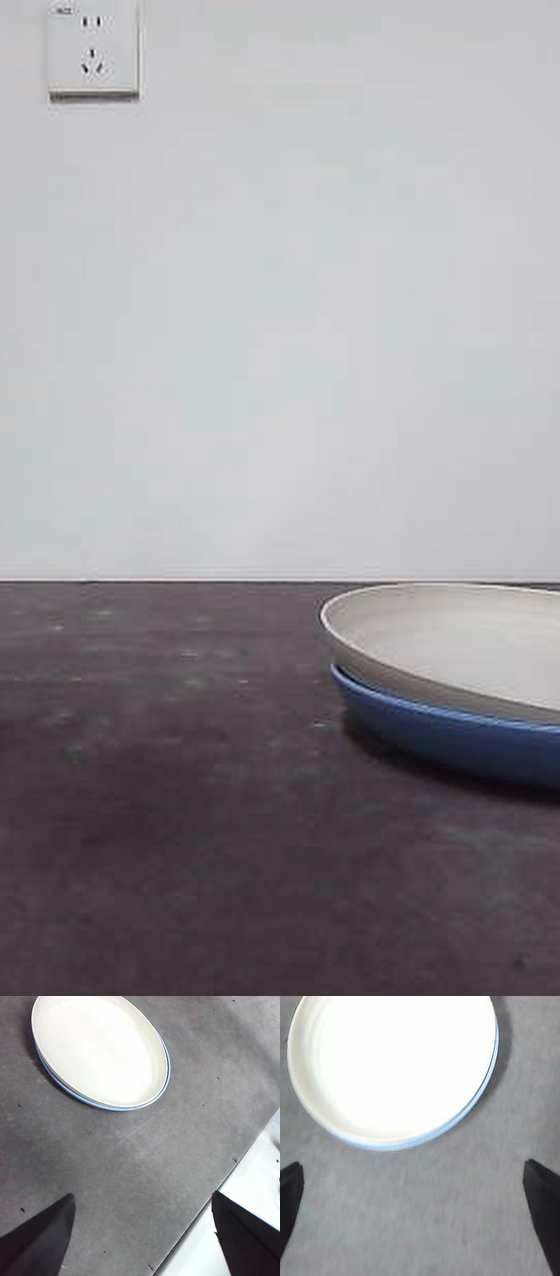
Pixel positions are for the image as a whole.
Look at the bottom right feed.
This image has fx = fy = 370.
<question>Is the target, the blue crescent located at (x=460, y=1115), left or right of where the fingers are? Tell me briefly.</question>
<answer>Confirmed: right.</answer>
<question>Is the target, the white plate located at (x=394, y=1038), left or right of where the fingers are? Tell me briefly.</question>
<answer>Confirmed: left.</answer>
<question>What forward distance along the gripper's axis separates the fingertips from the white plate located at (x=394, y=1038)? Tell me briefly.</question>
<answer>270 mm forward.</answer>
